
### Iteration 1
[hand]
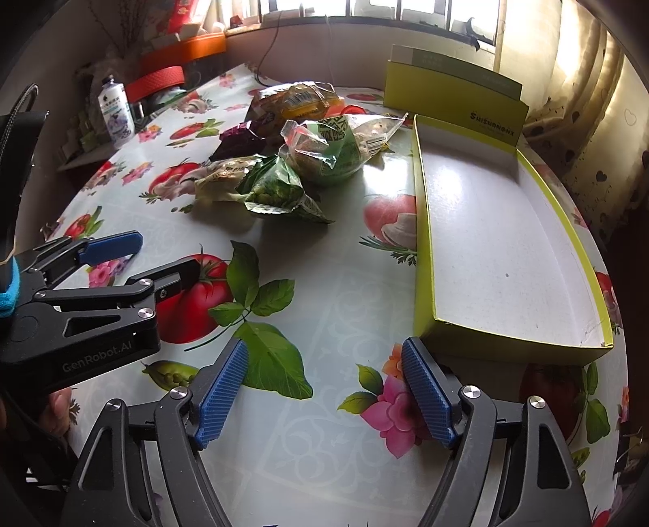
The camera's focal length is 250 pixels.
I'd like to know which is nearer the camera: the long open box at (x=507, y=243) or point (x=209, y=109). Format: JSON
{"estimate": "long open box at (x=507, y=243)"}
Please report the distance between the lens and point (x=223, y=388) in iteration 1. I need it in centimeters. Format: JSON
{"estimate_cm": 8.4}
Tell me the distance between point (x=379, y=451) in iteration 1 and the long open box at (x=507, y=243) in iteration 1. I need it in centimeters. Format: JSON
{"estimate_cm": 17.8}

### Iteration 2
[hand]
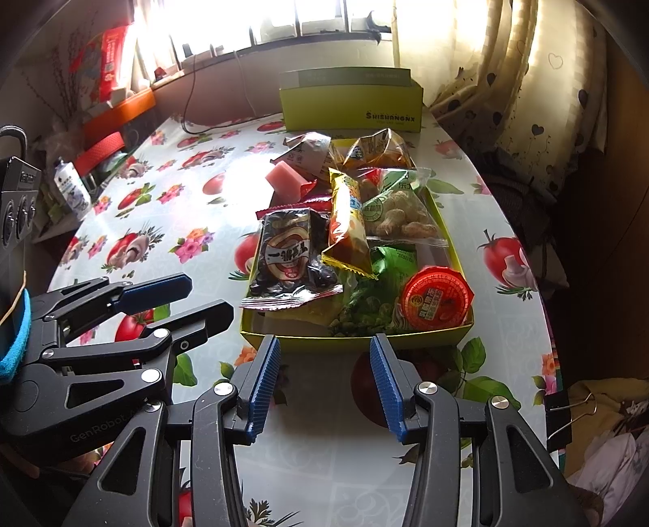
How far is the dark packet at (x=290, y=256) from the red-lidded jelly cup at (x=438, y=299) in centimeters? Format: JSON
{"estimate_cm": 10.6}
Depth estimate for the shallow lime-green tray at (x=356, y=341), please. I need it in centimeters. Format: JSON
{"estimate_cm": 14.6}
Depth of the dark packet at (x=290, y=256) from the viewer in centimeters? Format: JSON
{"estimate_cm": 17.7}
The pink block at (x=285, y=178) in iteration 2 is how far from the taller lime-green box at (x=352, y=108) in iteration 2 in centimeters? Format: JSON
{"estimate_cm": 29.2}
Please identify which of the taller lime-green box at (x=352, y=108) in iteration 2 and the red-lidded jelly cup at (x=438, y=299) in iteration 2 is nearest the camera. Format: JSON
{"estimate": "red-lidded jelly cup"}
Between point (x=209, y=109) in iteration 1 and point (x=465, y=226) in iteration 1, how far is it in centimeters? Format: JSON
{"estimate_cm": 52.4}
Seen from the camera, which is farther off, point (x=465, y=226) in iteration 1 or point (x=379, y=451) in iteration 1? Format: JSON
{"estimate": "point (x=465, y=226) in iteration 1"}
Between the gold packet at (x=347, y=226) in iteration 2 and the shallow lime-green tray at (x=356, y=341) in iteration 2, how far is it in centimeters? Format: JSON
{"estimate_cm": 7.0}
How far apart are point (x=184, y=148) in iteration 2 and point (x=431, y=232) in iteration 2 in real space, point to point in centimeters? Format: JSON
{"estimate_cm": 60.6}
